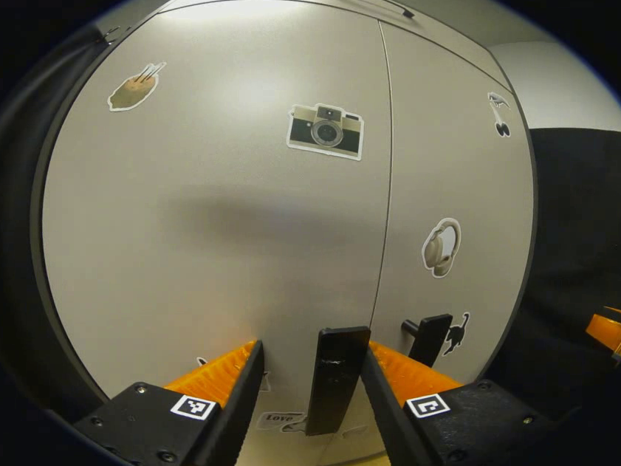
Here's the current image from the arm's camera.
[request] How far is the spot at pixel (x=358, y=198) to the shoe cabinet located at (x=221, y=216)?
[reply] 8.3 cm
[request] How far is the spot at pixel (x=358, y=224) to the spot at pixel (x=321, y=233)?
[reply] 2.5 cm
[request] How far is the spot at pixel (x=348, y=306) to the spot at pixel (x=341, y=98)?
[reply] 16.0 cm
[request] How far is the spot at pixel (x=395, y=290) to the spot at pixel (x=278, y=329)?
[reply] 8.9 cm
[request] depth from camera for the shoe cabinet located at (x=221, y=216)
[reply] 12.6 cm
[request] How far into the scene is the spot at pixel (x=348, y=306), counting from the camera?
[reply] 15.2 cm
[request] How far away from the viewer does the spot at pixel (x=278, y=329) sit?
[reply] 14.2 cm
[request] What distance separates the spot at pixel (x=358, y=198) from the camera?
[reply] 14.4 cm
